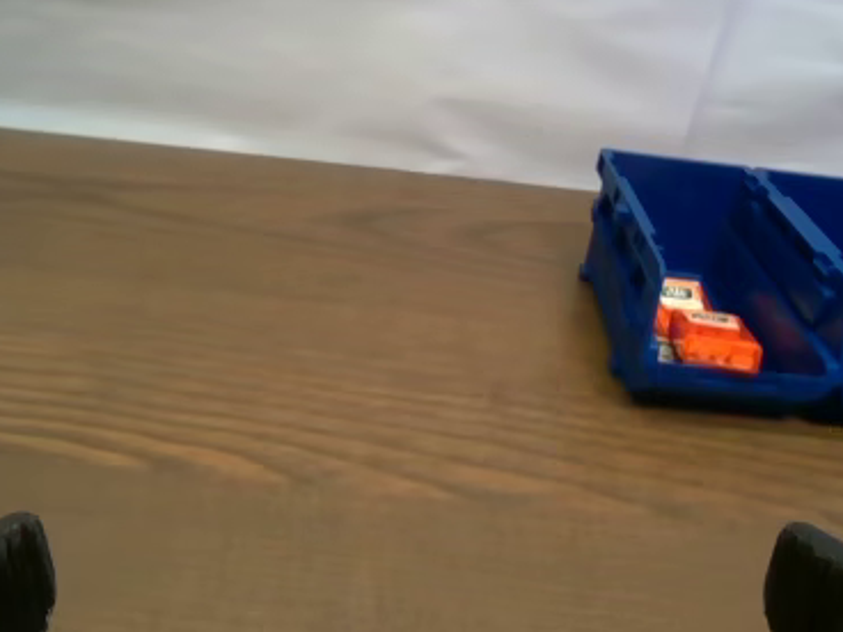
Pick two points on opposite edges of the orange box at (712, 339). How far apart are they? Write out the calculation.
Physical span ≈ 4.6 cm
Endpoints: (671, 332), (761, 348)
Apparent span = sqrt((761 - 671)^2 + (348 - 332)^2) = 91 px
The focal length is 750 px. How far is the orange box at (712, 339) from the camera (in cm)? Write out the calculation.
Depth = focal length * physical span / apparent span = 750 * 4.6 / 91 = 37.9 cm
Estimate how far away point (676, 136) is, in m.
0.590
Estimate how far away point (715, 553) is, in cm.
30.9
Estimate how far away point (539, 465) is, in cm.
34.3
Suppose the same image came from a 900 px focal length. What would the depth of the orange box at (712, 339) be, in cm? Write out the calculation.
Depth = focal length * physical span / apparent span = 900 * 4.6 / 91 = 45.5 cm
